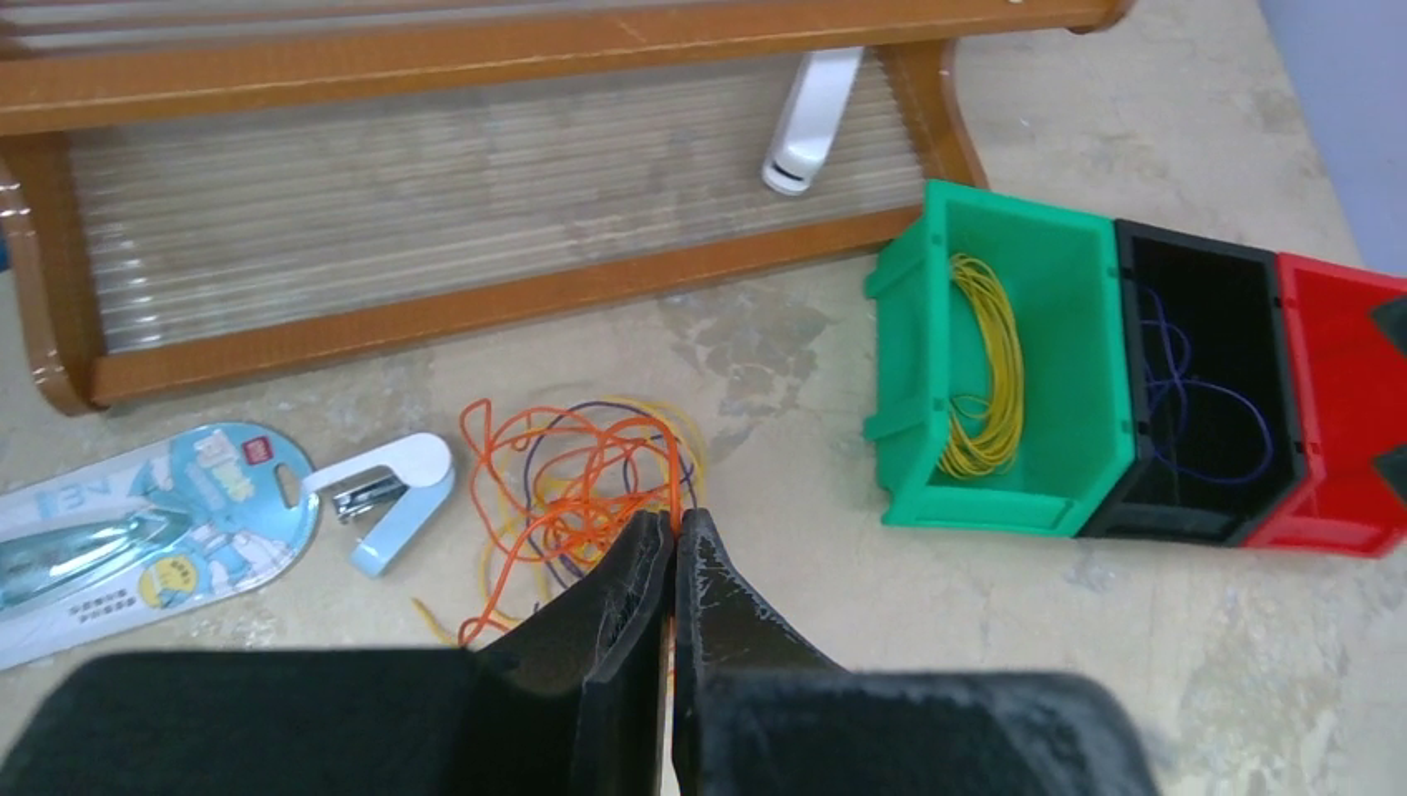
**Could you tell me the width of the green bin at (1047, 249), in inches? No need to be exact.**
5 in

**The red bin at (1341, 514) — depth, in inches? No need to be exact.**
19 in

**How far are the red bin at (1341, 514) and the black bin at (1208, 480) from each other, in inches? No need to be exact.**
5 in

